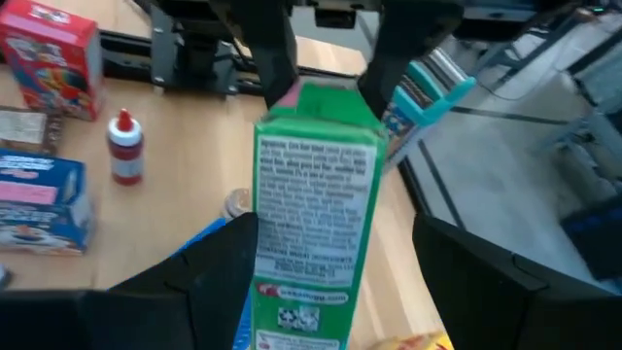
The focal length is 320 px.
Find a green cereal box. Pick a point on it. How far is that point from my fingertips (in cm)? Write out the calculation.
Where the fingertips would meet: pixel (340, 227), depth ≈ 10.9 cm
Green cereal box: pixel (321, 137), depth ≈ 9.6 cm
Forward = object depth − fingertip depth = 9.6 − 10.9 = -1.3 cm
Right of the fingertips ≈ -0.7 cm
Down from the fingertips ≈ -2.9 cm
Distance = √(forward² + right² + down²) = √((-1.3)² + (-0.7)² + (-2.9)²) = 3.3 cm
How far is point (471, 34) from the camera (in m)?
0.161
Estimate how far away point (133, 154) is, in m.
0.334
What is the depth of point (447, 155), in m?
2.211
